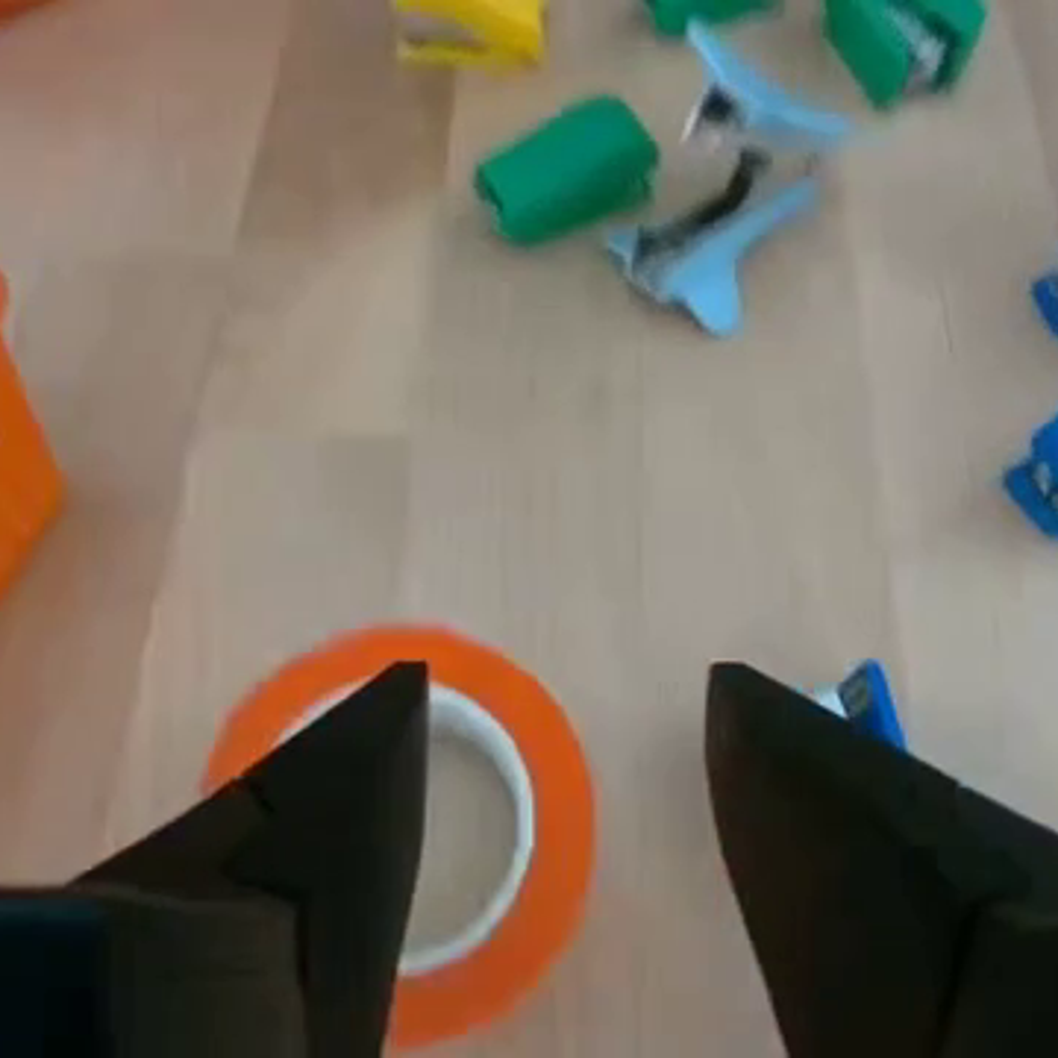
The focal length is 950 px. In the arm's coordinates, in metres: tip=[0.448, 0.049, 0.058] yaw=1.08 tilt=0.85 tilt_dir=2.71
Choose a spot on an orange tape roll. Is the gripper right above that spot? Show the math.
Orange tape roll: at (471, 974)
Going straight down, the gripper lands at: (562, 783)
Offset right in the picture ≈ -0.014 m
Offset up in the picture ≈ -0.025 m
Picture right, in the arm's axes = (cos(yaw), sin(yaw)) = (cos(1.08), sin(1.08)) = (0.471, 0.882)
Picture up, in the arm's axes = (-sin(yaw), cos(yaw)) = (-0.882, 0.471)
Move = offset right * picture right + offset up * picture up = -0.014 * (0.471, 0.882) + (-0.025) * (-0.882, 0.471) = (0.015, -0.024) m
Target = tip + move = (0.448, 0.049) + (0.015, -0.024) = (0.463, 0.025) m
Length of the move = sqrt(0.015^2 + (-0.024)^2) = 0.028 m
Lined up (within 0.02 m)? 0.028 >= 0.02, so no
